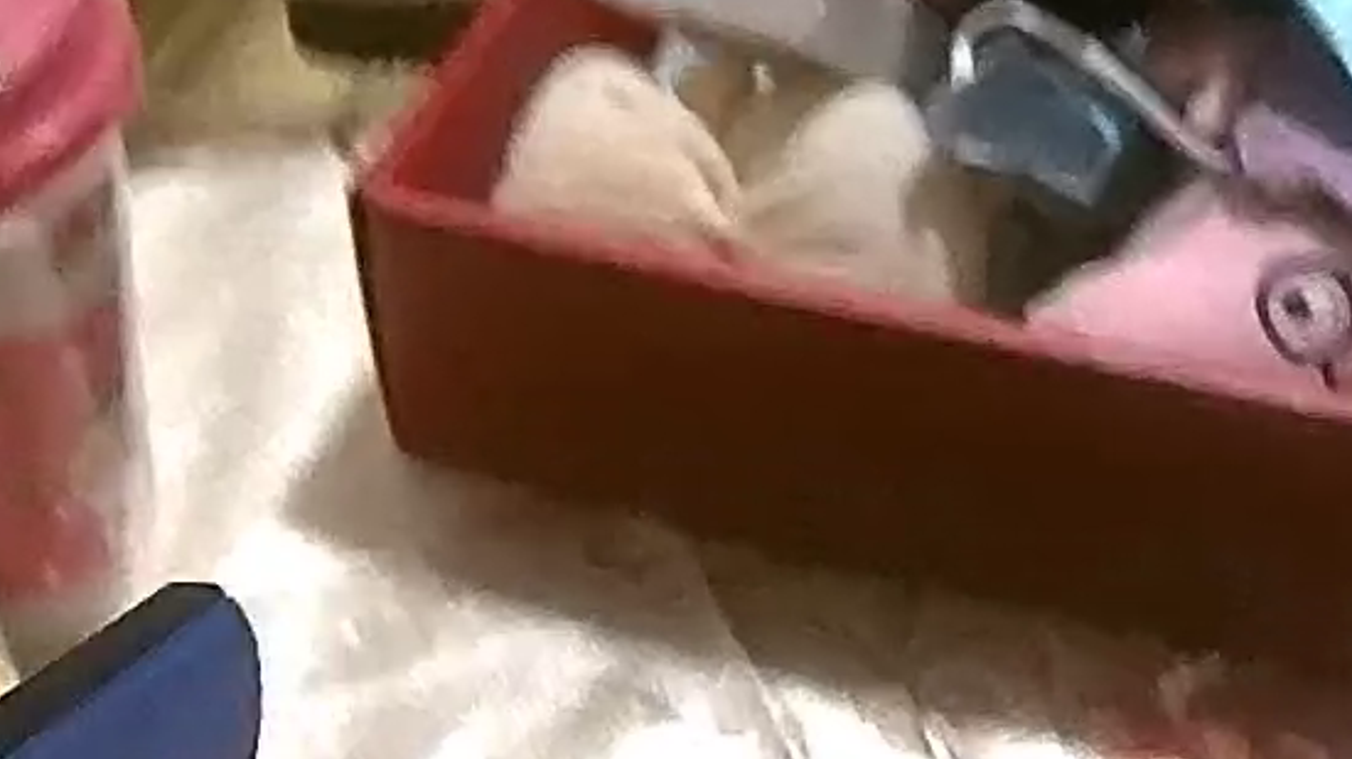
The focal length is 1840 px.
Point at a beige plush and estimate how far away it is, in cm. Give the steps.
Position in the image: (719, 151)
Edges: (524, 110), (985, 212)
Apparent span = √((985 − 524)² + (212 − 110)²) = 472 px
Real span ≈ 9.1 cm
Depth = focal length × real span ÷ apparent span = 1840 × 9.1 ÷ 472 = 35.5 cm
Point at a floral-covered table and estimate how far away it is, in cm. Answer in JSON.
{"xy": [618, 750], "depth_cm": 31.9}
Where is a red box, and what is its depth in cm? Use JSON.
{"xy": [1065, 477], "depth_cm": 32.5}
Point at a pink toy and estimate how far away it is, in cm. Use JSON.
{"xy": [1257, 310], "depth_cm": 32.8}
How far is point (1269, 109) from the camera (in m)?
0.345
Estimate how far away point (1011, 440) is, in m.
0.324
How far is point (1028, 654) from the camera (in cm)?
34.2
